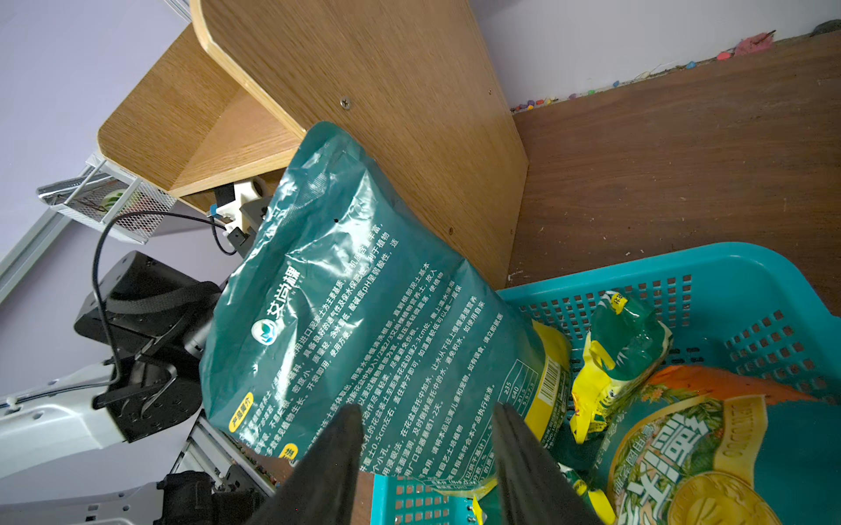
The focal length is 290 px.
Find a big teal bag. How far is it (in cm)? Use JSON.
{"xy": [357, 314], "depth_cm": 19.8}
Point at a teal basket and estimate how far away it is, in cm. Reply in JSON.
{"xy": [740, 307], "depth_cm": 24.2}
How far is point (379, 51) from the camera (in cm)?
22.7
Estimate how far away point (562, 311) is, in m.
0.304
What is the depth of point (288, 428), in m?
0.196
